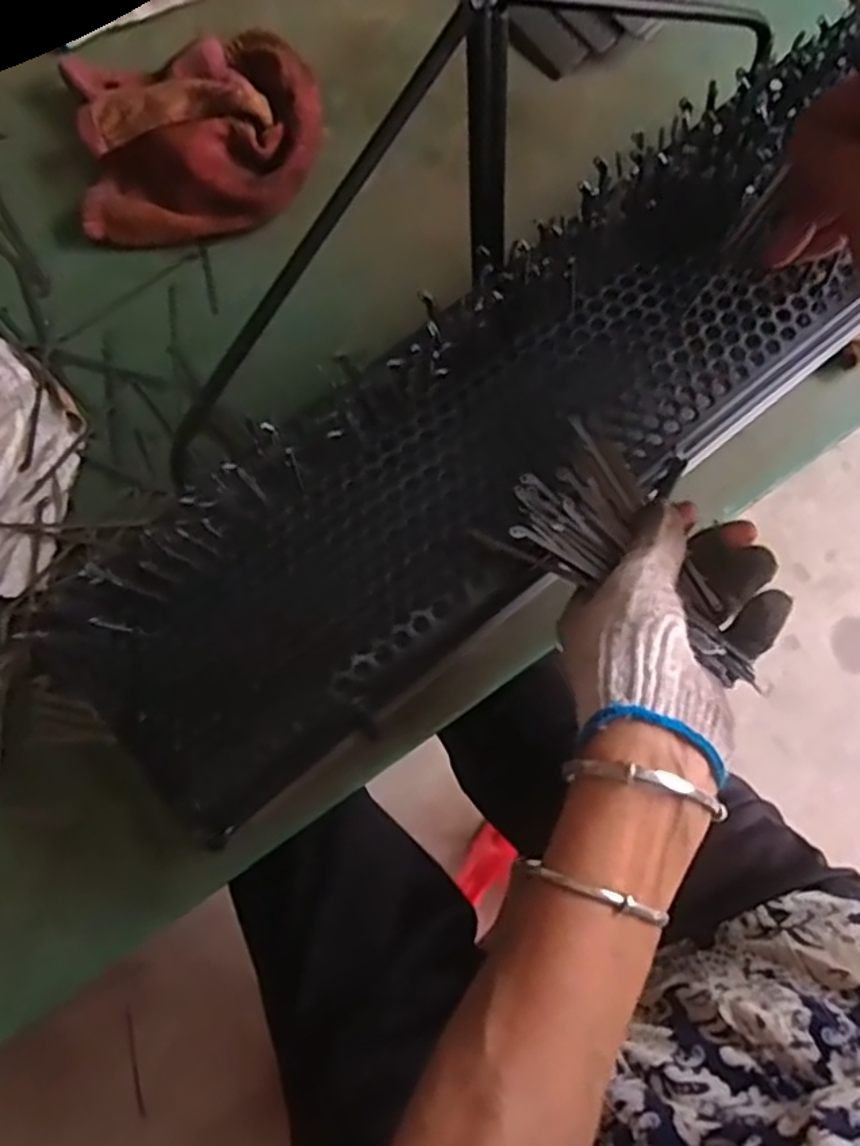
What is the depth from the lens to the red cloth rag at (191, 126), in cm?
56.2
